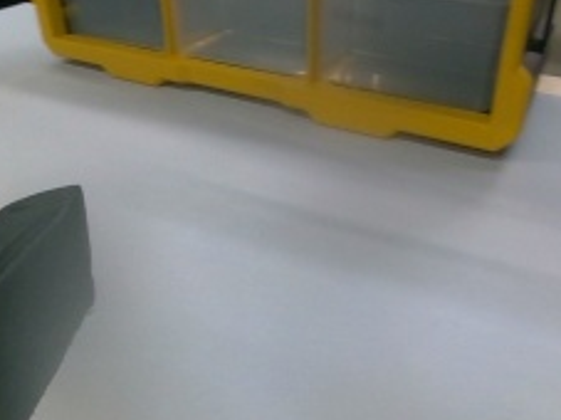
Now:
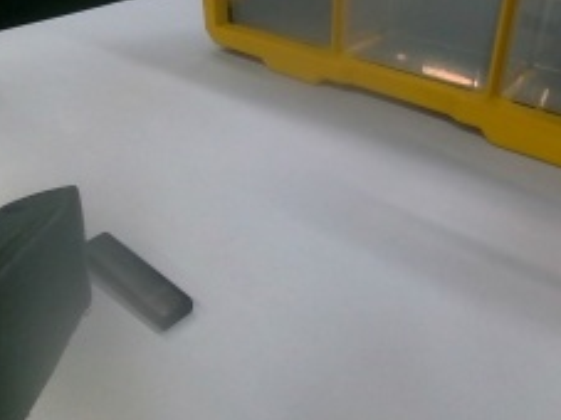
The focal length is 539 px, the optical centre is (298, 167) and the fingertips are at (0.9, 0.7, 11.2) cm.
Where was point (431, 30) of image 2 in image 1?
[264, 28]
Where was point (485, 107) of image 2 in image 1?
[308, 91]
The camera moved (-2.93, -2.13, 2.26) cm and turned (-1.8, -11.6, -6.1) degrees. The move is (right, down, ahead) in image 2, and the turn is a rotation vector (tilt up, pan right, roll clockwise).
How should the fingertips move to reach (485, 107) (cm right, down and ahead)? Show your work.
Match in image 1: (308, 91)
Lens distortion: small
Without the rotation = (308, 91) rotated by (1.8, 11.6, 6.1) degrees = (429, 79)
Disparity in x = 429 − 485 = -56 px
Pixels from centre = 429 − 298 = 131 px
Depth = (focal length × move right − pixels from centre × move ahead) / disparity = (539 × (-2.93) − 131 × 2.26) / (-56) = (-1579.27 − 296.06) / (-56) = -1875.33 / (-56) = 33.5 cm
Right of the camera = (x − centre x) × depth / focal length = (485 − 298) × 33.5 / 539 = 11.6 cm
Down from the camera = (y − centre y) × depth / focal length = (107 − 167) × 33.5 / 539 = -3.7 cm
Offset = (right, down, depth) − fingertips = (11.6, -3.7, 33.5) − (0.9, 0.7, 11.2) = (10.7, -4.4, 22.3) cm
If I closed now, would that point be between the fingertips? no
